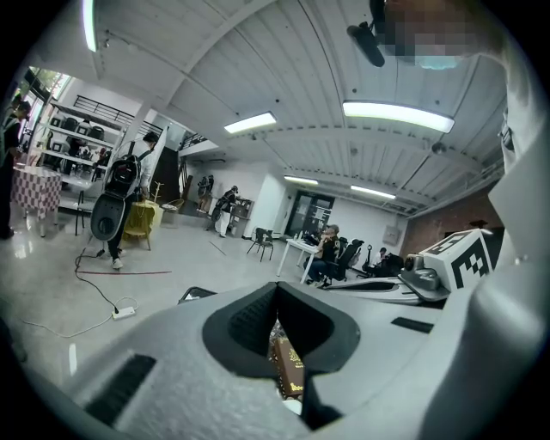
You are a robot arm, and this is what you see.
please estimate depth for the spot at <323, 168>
11.7 feet.
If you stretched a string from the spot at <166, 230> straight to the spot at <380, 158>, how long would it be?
16.0 feet.
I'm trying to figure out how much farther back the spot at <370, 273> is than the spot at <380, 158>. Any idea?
4.5 feet.
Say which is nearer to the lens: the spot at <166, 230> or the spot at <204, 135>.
The spot at <166, 230>.
